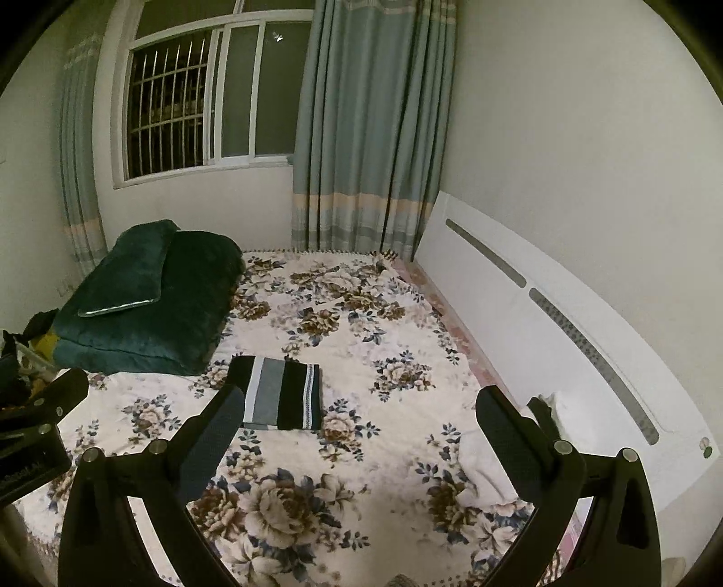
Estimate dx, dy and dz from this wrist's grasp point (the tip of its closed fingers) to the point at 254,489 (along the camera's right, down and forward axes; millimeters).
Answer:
(-266, 412, 404)

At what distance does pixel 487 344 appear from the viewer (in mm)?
1069

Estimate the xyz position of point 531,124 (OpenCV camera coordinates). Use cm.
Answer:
(67.9, -73.5, 78.8)

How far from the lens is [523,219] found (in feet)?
3.08

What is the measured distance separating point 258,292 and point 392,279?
0.67 m

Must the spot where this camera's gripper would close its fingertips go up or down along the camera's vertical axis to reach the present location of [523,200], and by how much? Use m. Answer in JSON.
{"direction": "up", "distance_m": 0.462}

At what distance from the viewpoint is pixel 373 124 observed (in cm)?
135.4

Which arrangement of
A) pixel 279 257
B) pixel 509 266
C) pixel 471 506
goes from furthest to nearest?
pixel 279 257
pixel 509 266
pixel 471 506

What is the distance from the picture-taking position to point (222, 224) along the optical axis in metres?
1.59

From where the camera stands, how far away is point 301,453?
645 mm

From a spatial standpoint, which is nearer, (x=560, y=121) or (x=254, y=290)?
(x=560, y=121)

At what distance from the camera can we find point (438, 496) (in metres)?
0.57

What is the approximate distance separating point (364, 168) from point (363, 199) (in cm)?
20.0

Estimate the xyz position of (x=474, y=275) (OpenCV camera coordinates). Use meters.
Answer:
(0.510, -0.141, 1.194)

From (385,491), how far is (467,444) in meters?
0.28

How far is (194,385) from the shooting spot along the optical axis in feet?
2.47

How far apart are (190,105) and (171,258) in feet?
4.02

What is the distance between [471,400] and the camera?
842mm

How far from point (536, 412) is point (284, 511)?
0.72 meters

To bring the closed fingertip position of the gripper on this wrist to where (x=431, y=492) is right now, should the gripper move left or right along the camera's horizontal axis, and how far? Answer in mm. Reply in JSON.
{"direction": "right", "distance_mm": 174}

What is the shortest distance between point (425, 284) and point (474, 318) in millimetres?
390

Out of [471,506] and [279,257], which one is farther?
[279,257]

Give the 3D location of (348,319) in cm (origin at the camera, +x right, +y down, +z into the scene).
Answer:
(-6.0, 5.4, 111.0)

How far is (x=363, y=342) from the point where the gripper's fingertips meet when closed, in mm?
895

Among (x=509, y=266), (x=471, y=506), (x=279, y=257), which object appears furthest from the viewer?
(x=279, y=257)

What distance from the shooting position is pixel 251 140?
4.657ft

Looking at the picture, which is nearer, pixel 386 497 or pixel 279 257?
pixel 386 497
